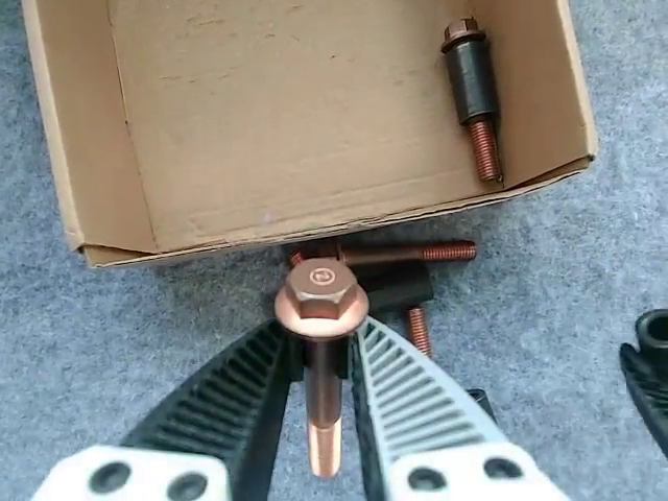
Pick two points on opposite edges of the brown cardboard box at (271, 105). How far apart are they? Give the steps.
Physical span ~ 17.7 cm
Edges: (46, 136), (581, 63)
Span in pixels = sqrt((581 - 46)**2 + (136 - 63)**2) = 540 px
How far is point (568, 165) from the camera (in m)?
0.16
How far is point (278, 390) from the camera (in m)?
0.10
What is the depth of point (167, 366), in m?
0.22
